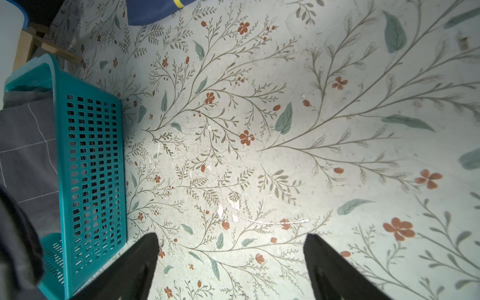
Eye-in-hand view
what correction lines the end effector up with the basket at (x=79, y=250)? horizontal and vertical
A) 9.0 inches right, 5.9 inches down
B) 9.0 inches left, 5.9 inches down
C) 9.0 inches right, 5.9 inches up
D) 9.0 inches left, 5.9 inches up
B
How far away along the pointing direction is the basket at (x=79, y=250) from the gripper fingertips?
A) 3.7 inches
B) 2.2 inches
A
